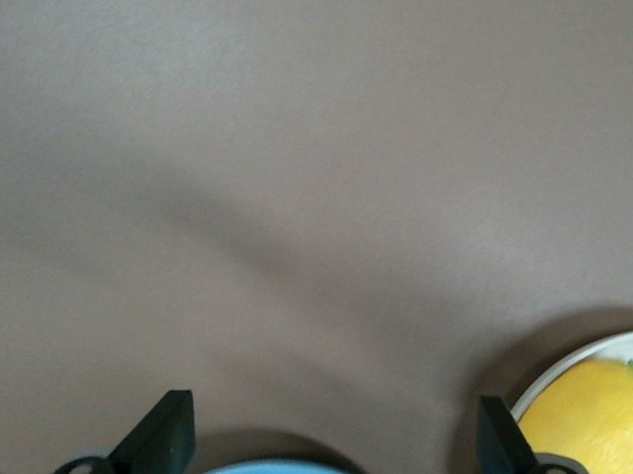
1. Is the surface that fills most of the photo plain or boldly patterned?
plain
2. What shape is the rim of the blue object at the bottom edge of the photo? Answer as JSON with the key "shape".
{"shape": "curved"}
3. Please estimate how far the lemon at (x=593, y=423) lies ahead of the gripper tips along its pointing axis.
Approximately 77 millimetres
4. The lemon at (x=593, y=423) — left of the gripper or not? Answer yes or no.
No
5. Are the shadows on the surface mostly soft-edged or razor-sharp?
mostly soft-edged
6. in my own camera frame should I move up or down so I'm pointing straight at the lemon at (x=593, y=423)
Down
